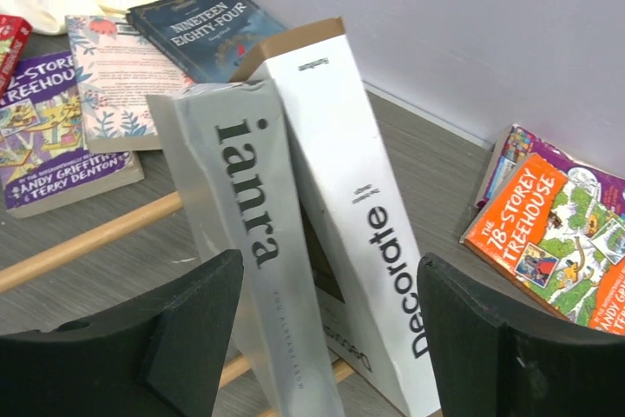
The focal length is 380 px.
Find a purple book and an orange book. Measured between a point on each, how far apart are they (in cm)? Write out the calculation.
Purple book: pixel (54, 174), depth ≈ 39.3 cm
Orange book: pixel (560, 245), depth ≈ 42.2 cm
Gap across the image ≈ 55.8 cm
Depth gap = 42.2 - 39.3 = 2.9 cm
Straight-line distance = sqrt(gap across the image^2 + depth gap^2) = sqrt(55.8^2 + 2.9^2) = 55.9 cm
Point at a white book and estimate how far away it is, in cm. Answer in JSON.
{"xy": [345, 180], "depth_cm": 18.0}
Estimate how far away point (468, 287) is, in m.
0.103
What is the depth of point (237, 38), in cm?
49.6
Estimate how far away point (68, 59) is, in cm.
45.5
